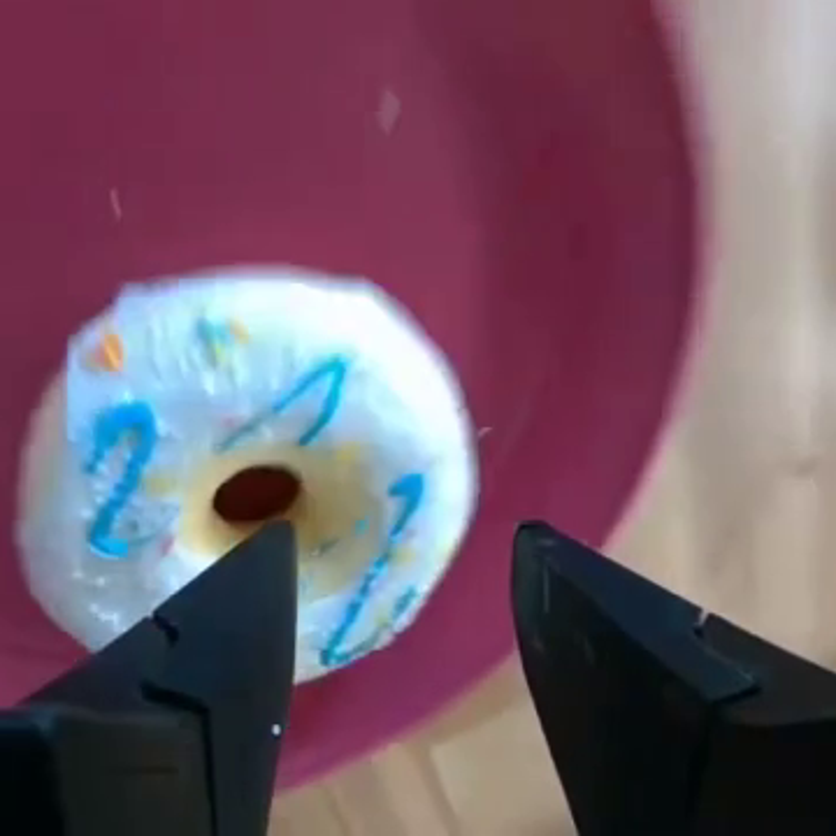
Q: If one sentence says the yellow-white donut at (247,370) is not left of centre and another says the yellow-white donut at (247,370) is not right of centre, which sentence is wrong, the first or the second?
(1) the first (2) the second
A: 1
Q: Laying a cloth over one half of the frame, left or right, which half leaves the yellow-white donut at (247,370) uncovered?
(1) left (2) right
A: 2
